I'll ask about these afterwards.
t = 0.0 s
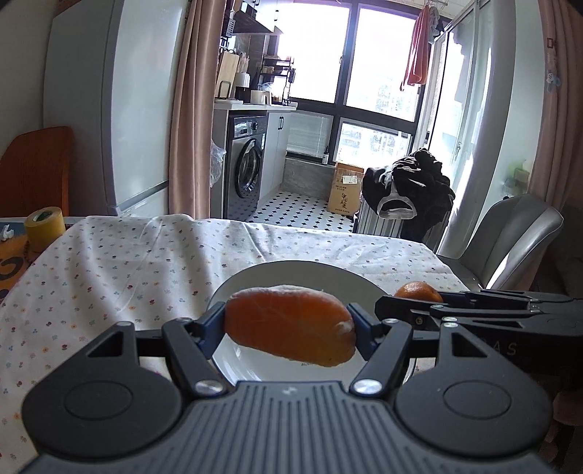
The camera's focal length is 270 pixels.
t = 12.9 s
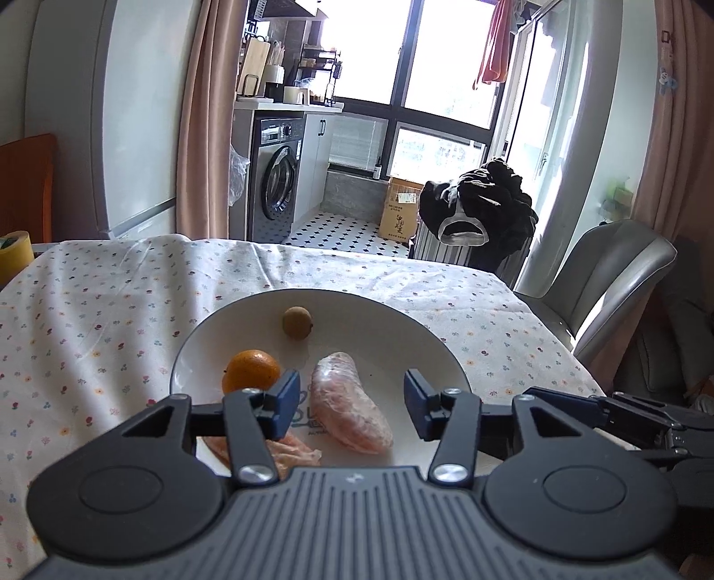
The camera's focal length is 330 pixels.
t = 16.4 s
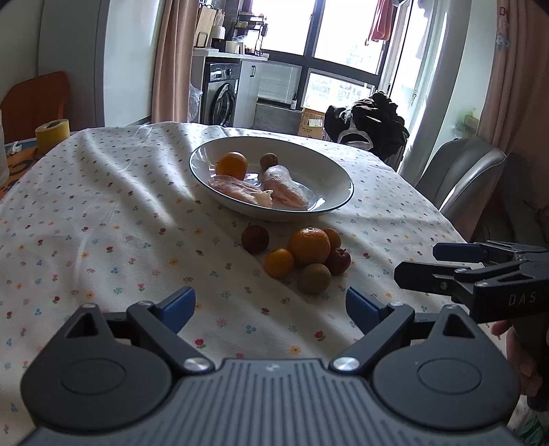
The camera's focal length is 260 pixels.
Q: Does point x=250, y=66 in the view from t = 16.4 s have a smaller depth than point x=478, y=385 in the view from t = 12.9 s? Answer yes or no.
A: no
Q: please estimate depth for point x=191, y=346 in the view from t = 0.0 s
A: about 3 in
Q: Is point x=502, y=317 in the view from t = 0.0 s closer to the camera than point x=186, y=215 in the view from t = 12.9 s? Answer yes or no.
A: yes
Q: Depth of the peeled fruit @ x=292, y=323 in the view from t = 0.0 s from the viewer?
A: about 5 in
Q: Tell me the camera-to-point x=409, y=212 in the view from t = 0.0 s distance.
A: about 44 in
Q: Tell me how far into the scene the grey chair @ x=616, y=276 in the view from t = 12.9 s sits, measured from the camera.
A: about 32 in
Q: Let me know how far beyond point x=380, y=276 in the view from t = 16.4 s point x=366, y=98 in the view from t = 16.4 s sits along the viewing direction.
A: about 37 in
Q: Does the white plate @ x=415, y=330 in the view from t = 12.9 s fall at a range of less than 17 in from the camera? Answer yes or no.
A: yes
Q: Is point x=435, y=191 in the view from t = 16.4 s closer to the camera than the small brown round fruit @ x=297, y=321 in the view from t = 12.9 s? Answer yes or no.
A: no
